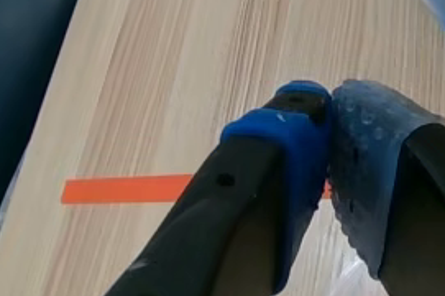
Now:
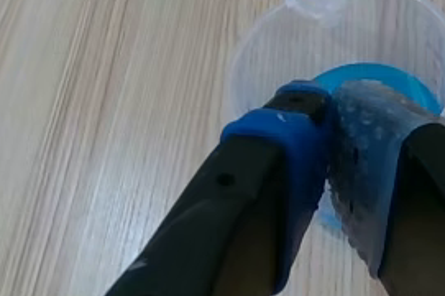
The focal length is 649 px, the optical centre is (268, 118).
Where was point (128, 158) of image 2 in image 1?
[305, 23]
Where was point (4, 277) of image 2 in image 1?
[217, 120]
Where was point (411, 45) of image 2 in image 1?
out of view
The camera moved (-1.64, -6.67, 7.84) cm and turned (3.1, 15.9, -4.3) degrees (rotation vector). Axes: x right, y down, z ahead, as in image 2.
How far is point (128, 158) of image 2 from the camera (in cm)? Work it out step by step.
Match in image 1: (305, 23)
Lens distortion: small
Without the rotation = (305, 23) rotated by (-3.1, -15.9, 4.3) degrees = (129, 53)
Shift in y = 53 - 158 = -105 px
Pixels from centre = 53 - 118 = -65 px
Depth = (focal length * move down - pixels from centre * move ahead) / shift = (649 * (-6.67) - (-65) * 7.84) / (-105) = (-4328.83 - (-509.6)) / (-105) = -3819.23 / (-105) = 36.4 cm
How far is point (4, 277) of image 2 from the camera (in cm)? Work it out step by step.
Match in image 1: (217, 120)
Lens distortion: small
Without the rotation = (217, 120) rotated by (-3.1, -15.9, 4.3) degrees = (25, 145)
Shift in y = 145 - 277 = -132 px
Pixels from centre = 145 - 118 = 27 px
Depth = (focal length * move down - pixels from centre * move ahead) / shift = (649 * (-6.67) - 27 * 7.84) / (-132) = (-4328.83 - 211.68) / (-132) = -4540.51 / (-132) = 34.4 cm
